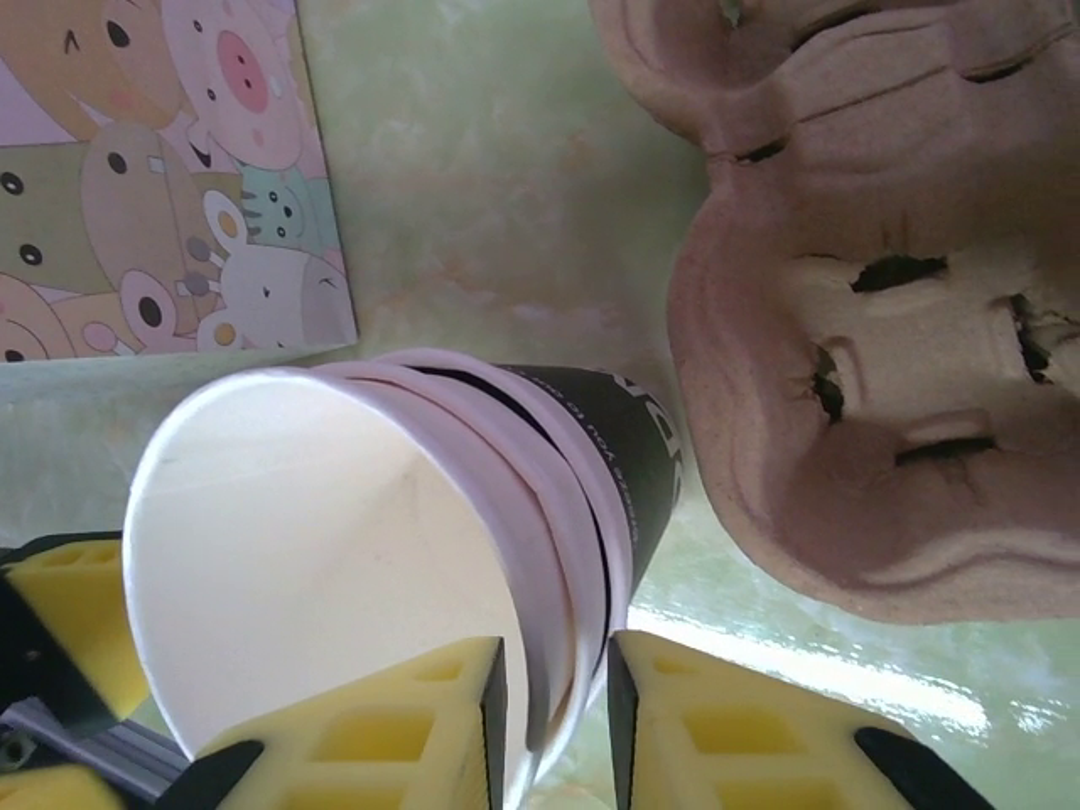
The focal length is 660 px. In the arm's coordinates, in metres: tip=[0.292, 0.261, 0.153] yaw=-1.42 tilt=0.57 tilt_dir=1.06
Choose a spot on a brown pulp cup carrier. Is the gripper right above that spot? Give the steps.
Brown pulp cup carrier: at (878, 336)
Where the gripper would land: (572, 647)
Error right in the picture ≈ 0.039 m
Error up in the picture ≈ 0.045 m
Picture right, in the arm's axes = (cos(yaw), sin(yaw)) = (cos(-1.42), sin(-1.42)) = (0.150, -0.989)
Picture up, in the arm's axes = (-sin(yaw), cos(yaw)) = (0.989, 0.150)
Move = error right × picture right + error up × picture up = 0.039 × (0.150, -0.989) + 0.045 × (0.989, 0.150) = (0.050, -0.032) m
Target = tip + move = (0.292, 0.261) + (0.050, -0.032) = (0.342, 0.229) m
Length of the move = √(0.050² + (-0.032)²) = 0.059 m
Lined up (within 0.02 m)? 0.059 ≥ 0.02, so no
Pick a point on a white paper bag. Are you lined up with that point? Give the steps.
White paper bag: at (154, 171)
Where the gripper would land: (572, 647)
Error right in the picture ≈ -0.156 m
Error up in the picture ≈ 0.101 m
Picture right, in the arm's axes = (cos(yaw), sin(yaw)) = (cos(-1.42), sin(-1.42)) = (0.150, -0.989)
Picture up, in the arm's axes = (-sin(yaw), cos(yaw)) = (0.989, 0.150)
Move = error right × picture right + error up × picture up = -0.156 × (0.150, -0.989) + 0.101 × (0.989, 0.150) = (0.076, 0.169) m
Target = tip + move = (0.292, 0.261) + (0.076, 0.169) = (0.368, 0.430) m
Length of the move = √(0.076² + 0.169²) = 0.185 m
Lined up (within 0.02 m)? 0.185 ≥ 0.02, so no
